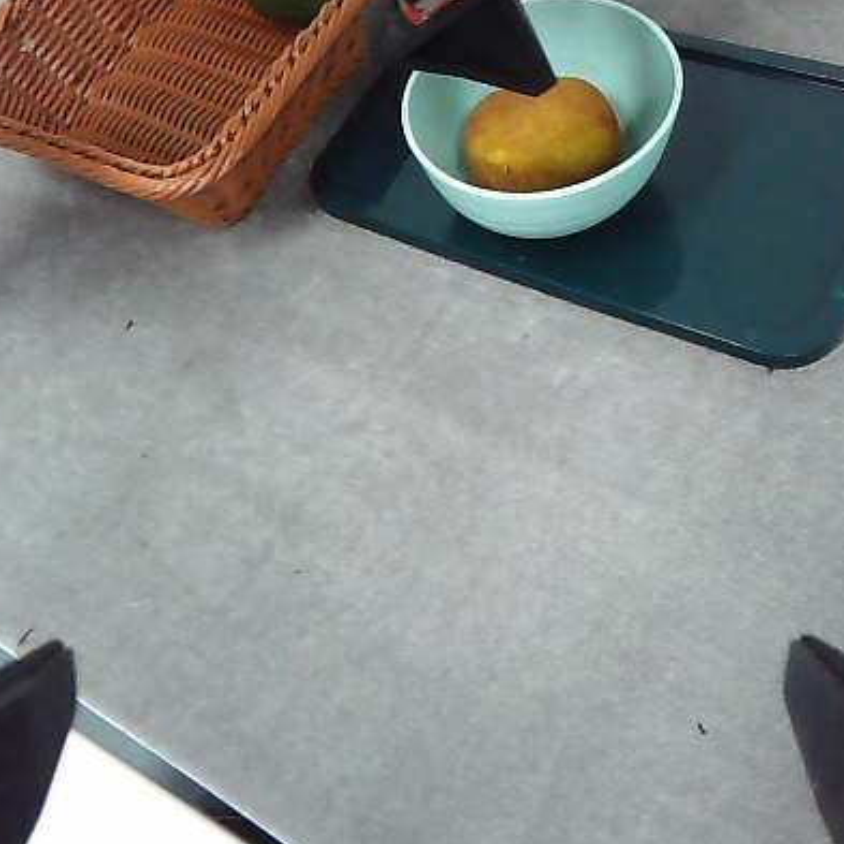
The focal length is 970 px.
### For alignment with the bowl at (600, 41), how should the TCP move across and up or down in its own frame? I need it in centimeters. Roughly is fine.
8 cm right, 8 cm up

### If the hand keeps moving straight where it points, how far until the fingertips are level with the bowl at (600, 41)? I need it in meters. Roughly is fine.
0.38 m

